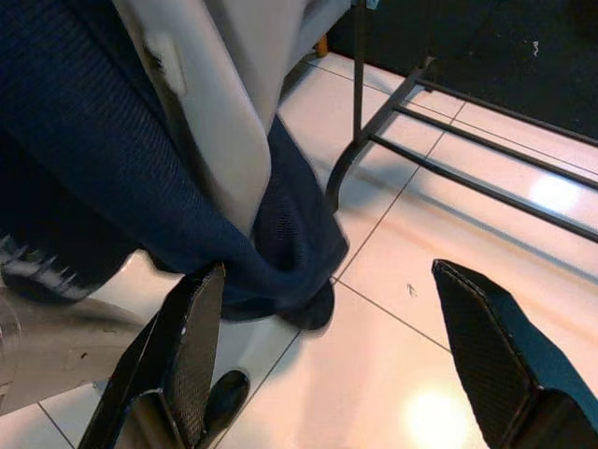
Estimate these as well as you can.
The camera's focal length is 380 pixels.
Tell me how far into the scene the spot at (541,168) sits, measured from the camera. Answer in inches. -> It's 30.6in away.
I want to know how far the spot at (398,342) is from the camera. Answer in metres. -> I'd estimate 0.707m.
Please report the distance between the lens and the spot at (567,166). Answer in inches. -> 31.9in, roughly.
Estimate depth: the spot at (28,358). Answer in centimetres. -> About 29.1cm.
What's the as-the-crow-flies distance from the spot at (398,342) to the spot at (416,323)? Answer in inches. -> I get 2.0in.
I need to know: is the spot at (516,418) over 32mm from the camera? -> yes
